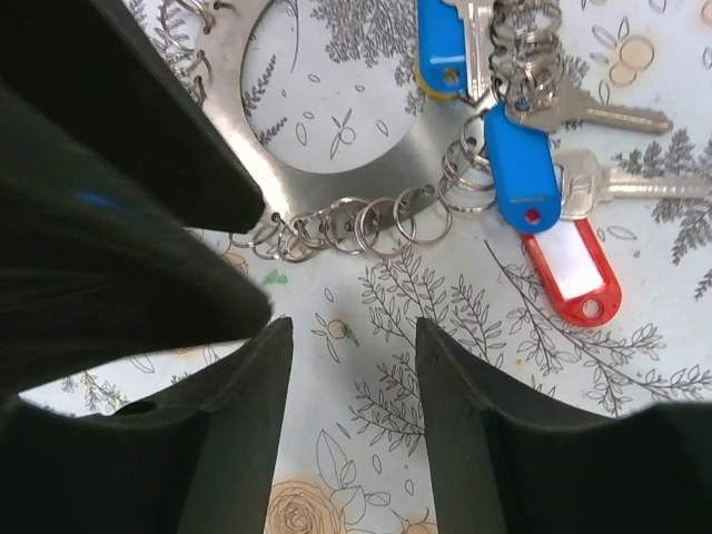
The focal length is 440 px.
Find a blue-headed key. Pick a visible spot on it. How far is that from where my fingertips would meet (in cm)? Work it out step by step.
Where the fingertips would meet: pixel (352, 328), depth ≈ 14.9 cm
Blue-headed key: pixel (517, 149), depth ≈ 14.8 cm
Ahead = object depth − fingertip depth = 14.8 − 14.9 = -0.1 cm
Right of the fingertips ≈ 5.6 cm
Down from the fingertips ≈ -6.1 cm
Straight-line distance = √(ahead² + right² + down²) = √((-0.1)² + 5.6² + (-6.1)²) = 8.3 cm
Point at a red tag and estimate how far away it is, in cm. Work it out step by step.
Pixel: (582, 286)
Opposite edges: (545, 288), (607, 259)
Apparent span = √((607 − 545)² + (288 − 259)²) = 68 px
True span ≈ 2.2 cm
Depth = focal length × true span ÷ apparent span = 440 × 2.2 ÷ 68 = 14.2 cm
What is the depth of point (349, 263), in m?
0.180
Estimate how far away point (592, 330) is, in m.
0.152
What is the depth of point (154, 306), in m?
0.072
